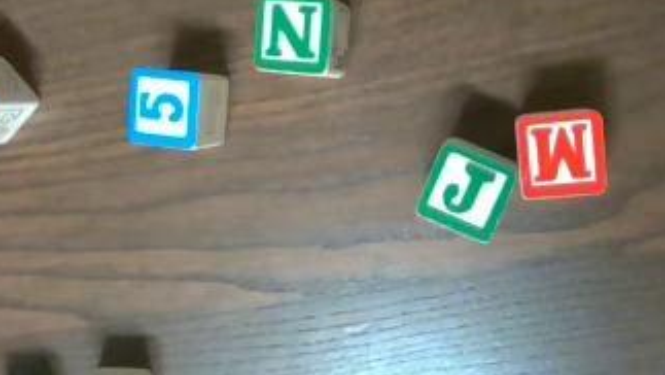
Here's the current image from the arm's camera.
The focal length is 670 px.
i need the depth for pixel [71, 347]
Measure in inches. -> 13.2
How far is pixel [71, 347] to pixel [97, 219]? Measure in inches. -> 2.6
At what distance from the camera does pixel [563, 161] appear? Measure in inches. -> 9.3
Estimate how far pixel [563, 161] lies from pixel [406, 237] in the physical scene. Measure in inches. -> 3.1
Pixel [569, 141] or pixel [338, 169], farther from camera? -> pixel [338, 169]
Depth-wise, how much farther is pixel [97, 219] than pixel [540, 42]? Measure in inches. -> 2.4
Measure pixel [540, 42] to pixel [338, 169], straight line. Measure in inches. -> 3.9
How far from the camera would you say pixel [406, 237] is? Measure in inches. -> 11.2
